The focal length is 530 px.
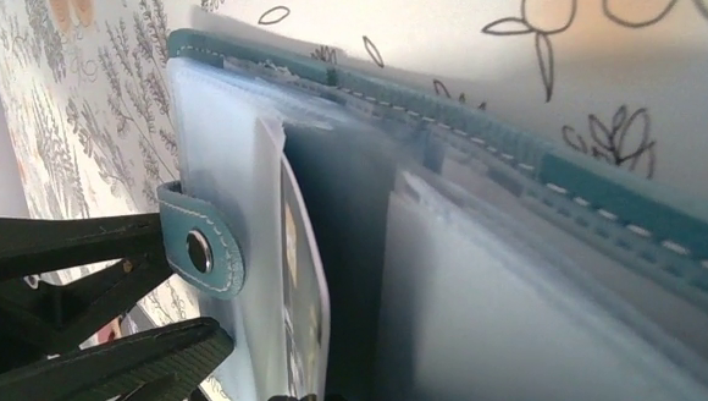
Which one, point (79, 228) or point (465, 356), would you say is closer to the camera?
point (465, 356)

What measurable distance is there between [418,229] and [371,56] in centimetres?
2.7

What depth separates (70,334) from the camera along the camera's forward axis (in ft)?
0.524

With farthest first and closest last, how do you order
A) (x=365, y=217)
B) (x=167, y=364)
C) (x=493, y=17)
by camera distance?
(x=167, y=364)
(x=365, y=217)
(x=493, y=17)

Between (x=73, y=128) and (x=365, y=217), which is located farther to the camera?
(x=73, y=128)

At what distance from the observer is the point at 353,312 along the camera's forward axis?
0.300 ft

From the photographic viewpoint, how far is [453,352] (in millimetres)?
73

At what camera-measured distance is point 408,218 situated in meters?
0.076

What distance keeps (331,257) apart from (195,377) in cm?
6.5

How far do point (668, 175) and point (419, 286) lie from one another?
3.5 centimetres

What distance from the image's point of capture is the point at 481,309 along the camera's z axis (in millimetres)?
68

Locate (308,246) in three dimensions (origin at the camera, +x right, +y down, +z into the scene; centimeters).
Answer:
(-0.7, 0.7, 7.9)

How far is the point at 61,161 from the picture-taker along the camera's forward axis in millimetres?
321

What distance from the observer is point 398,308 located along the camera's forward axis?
3.20 inches

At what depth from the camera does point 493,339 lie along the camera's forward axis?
68mm

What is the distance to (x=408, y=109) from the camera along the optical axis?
7.7 centimetres

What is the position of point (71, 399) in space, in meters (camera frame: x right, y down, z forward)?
(-0.063, 0.044, 0.109)

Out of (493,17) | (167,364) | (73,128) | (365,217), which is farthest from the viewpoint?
(73,128)

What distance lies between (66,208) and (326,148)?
0.338 metres

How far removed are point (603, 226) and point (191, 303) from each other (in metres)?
0.151

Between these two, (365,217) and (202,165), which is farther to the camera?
(202,165)

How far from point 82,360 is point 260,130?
0.222ft

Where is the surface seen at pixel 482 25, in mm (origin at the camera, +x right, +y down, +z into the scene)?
(15, -21, 65)
